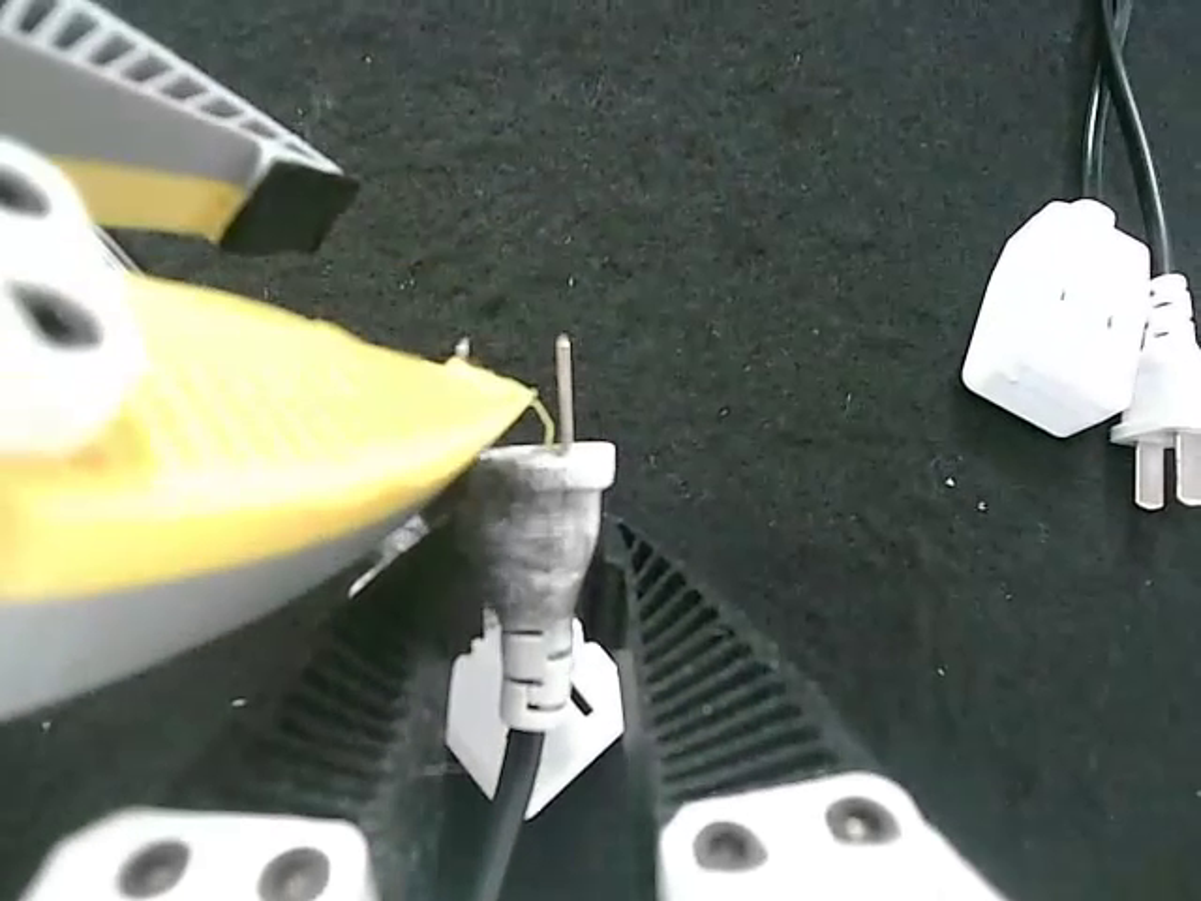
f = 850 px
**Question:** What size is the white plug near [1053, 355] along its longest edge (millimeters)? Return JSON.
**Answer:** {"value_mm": 55}

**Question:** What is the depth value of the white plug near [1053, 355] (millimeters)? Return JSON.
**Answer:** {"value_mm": 184}

